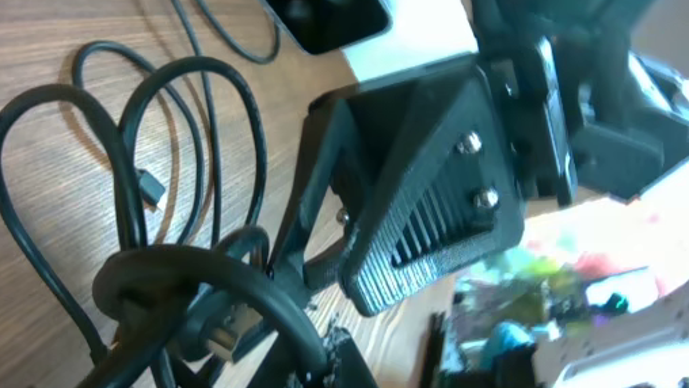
Which has more distance from the camera: pixel (600, 251) or pixel (400, 326)?
Answer:
pixel (600, 251)
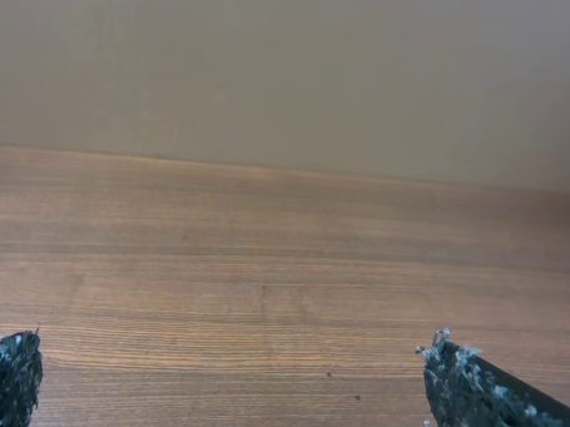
Which has more distance from the camera: pixel (489, 349) or pixel (357, 87)?
Answer:
pixel (357, 87)
